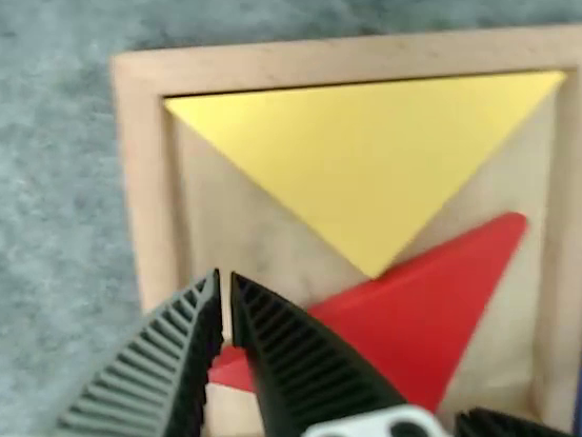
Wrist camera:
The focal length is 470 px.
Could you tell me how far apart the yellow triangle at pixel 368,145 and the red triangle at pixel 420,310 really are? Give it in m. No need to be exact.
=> 0.05 metres
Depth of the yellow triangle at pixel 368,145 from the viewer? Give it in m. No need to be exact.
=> 0.12 metres
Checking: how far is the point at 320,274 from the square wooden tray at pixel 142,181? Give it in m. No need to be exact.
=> 0.05 metres
